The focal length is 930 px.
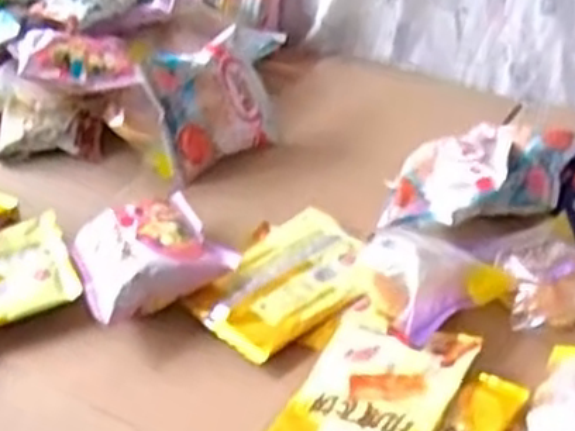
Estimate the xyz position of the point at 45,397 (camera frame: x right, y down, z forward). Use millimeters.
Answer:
(-176, 133, 675)

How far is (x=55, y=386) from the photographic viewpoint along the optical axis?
0.681 metres

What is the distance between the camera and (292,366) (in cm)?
68.4

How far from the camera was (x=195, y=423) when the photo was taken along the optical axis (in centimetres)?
64.8

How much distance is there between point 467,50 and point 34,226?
18.47 inches

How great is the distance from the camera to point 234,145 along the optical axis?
0.864m

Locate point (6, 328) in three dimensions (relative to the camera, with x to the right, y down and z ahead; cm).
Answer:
(-21.7, 8.7, 71.1)

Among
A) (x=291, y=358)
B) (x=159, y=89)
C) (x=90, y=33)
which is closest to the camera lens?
(x=291, y=358)

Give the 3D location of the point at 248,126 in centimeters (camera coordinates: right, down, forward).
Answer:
(-3.6, -8.4, 86.6)

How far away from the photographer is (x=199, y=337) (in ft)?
2.311

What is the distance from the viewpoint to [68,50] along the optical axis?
2.769 ft

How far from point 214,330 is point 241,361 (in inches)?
1.39

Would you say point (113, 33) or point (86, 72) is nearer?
point (86, 72)

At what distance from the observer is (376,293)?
71.9 centimetres

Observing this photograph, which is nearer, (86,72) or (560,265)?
(560,265)

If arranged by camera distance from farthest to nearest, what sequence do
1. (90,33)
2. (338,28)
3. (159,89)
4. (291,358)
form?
(338,28) > (90,33) > (159,89) > (291,358)

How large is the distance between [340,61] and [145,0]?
22.9cm

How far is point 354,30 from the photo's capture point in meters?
1.004

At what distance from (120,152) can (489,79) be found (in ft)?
1.255

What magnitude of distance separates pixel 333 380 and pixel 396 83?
1.461 feet

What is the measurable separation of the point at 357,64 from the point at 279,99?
0.372ft

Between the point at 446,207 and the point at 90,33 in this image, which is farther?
the point at 90,33

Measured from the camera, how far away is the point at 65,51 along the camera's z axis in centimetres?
84.3
